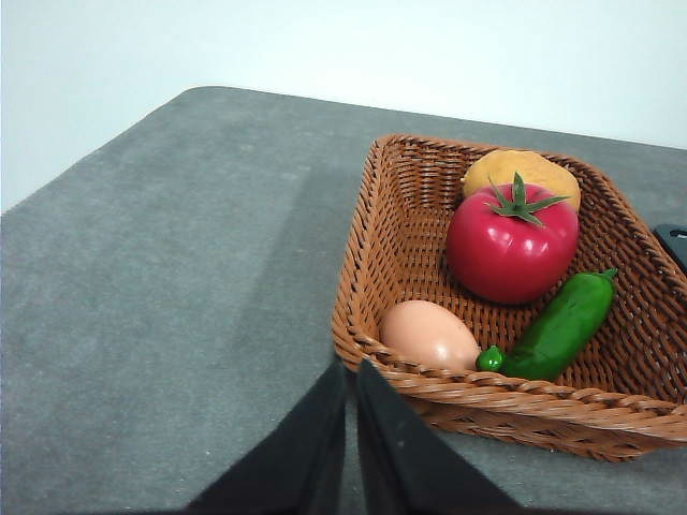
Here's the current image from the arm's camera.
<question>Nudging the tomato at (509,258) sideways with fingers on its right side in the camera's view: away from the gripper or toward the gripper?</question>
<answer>toward the gripper</answer>
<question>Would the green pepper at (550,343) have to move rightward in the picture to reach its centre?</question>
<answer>no</answer>
